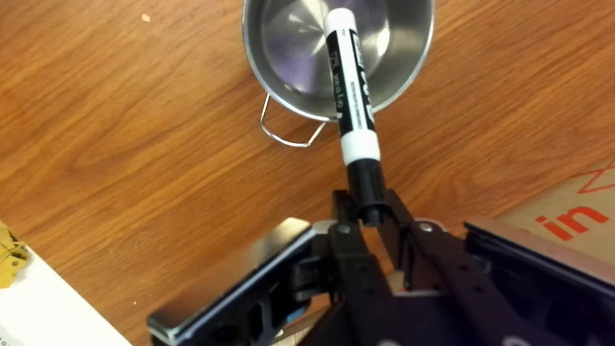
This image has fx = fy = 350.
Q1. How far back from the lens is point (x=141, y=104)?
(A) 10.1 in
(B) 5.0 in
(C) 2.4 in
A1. A

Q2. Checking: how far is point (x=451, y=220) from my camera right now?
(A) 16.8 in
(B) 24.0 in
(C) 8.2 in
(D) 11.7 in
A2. D

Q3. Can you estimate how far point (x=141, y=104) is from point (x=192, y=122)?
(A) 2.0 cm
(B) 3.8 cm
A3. B

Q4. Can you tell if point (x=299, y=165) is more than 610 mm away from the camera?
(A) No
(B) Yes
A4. A

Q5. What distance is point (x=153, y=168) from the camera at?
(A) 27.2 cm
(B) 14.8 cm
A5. A

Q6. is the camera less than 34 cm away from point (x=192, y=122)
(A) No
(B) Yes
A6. B

